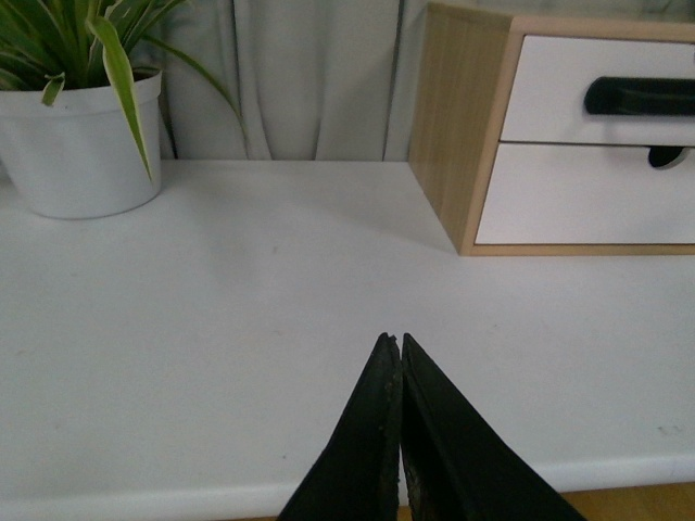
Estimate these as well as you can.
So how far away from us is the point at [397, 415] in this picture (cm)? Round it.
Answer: 7 centimetres
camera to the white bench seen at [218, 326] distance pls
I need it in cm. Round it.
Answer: 33 centimetres
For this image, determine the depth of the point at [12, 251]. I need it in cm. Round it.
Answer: 41 centimetres
